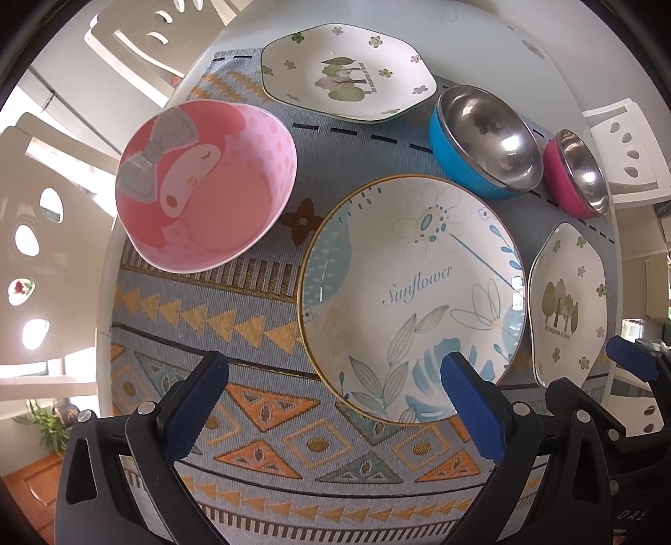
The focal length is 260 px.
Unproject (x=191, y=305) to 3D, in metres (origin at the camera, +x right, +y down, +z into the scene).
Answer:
(-0.139, 0.023, 0.226)

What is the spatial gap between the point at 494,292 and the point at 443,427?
154mm

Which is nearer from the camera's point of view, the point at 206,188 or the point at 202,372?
the point at 202,372

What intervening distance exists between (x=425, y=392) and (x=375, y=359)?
59 mm

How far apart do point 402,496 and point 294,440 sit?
0.152 m

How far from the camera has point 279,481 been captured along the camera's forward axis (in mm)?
211

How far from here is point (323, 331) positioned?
20.4 cm

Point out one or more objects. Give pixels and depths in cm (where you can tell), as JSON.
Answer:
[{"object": "forest-print hexagonal plate", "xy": [568, 302]}, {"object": "pink cartoon bowl", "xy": [205, 189], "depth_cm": 21.8}, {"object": "pink steel bowl", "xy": [576, 173]}, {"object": "blue steel bowl", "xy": [486, 141], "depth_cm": 23.0}]

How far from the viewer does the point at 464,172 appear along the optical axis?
207 millimetres

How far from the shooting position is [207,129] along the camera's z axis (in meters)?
0.181

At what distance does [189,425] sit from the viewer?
0.068 meters

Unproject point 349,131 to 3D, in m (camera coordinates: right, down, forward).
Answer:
(0.018, -0.168, 0.252)

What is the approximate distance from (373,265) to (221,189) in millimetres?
162

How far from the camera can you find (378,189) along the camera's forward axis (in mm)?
214

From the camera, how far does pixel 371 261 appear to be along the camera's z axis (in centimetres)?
22.0

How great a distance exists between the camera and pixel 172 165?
0.192m

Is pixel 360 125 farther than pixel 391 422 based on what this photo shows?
Yes

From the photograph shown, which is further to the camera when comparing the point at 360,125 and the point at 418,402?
the point at 360,125
